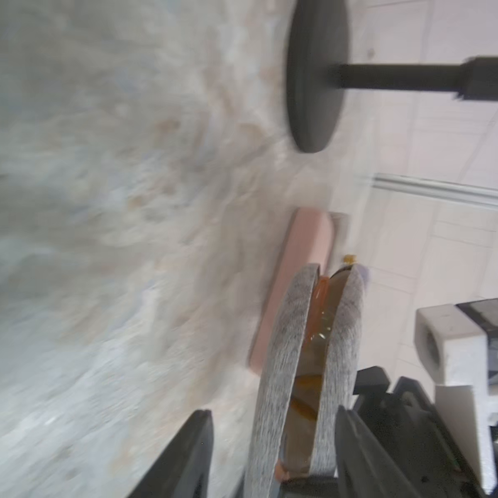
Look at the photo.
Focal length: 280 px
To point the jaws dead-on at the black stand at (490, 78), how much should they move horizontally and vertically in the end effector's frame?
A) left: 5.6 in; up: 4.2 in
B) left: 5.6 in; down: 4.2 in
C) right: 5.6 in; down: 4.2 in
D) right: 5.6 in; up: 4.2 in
D) right: 5.6 in; up: 4.2 in
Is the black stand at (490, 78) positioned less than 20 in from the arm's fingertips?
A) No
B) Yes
B) Yes
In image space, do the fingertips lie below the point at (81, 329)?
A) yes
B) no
A) yes
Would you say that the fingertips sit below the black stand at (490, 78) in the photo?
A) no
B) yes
B) yes
